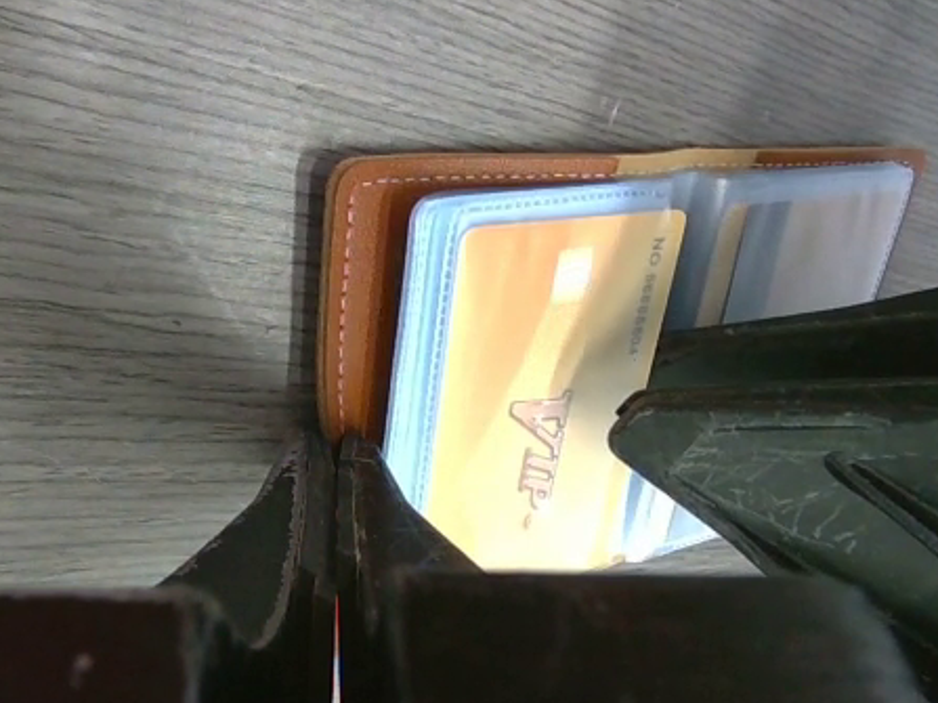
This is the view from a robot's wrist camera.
Suppose the leather at (374,194) stays put and the tan credit card at (561,299) is blown away from it. Would the tan credit card at (561,299) drift to the right in the photo?
1) no 2) yes
2
Copying the photo's arrangement of the leather at (374,194) and the tan credit card at (561,299) onto a shelf, which side would the leather at (374,194) occupy, right or left?
1) left 2) right
1
